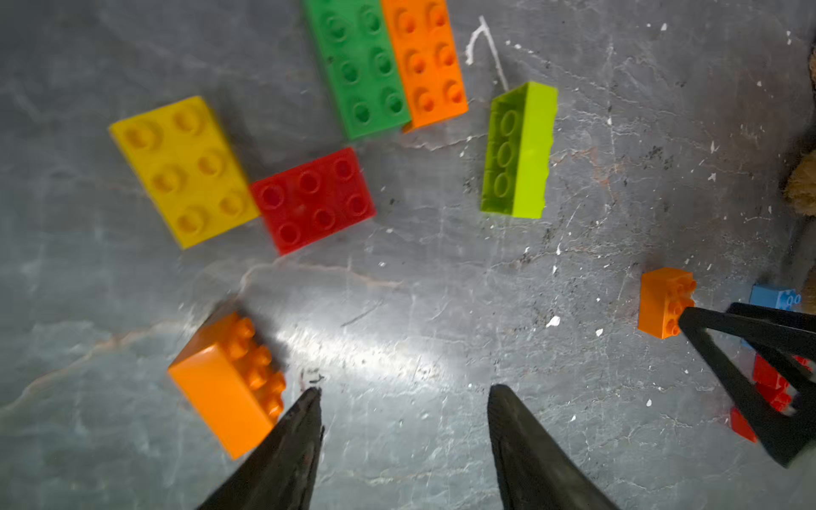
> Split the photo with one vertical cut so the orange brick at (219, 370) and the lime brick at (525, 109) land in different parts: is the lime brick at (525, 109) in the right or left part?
right
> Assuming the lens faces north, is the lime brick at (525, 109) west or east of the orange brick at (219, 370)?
east
